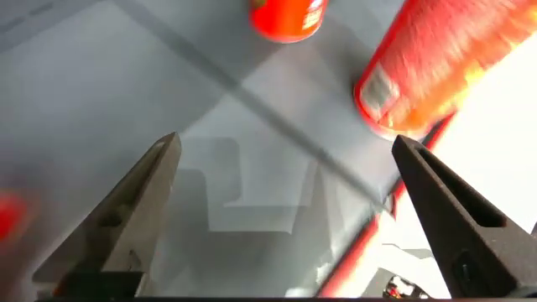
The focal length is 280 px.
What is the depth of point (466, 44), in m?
0.13
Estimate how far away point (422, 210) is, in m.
0.10
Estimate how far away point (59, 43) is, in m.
0.23
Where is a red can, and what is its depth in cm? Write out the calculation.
Pixel: (286, 20)
Opposite edges: (251, 21), (321, 21)
Size in the image = 321 - 251 = 70 px
Physical size ≈ 6.3 cm
Depth = focal length * physical size / size in the image = 280 * 6.3 / 70 = 25.2 cm
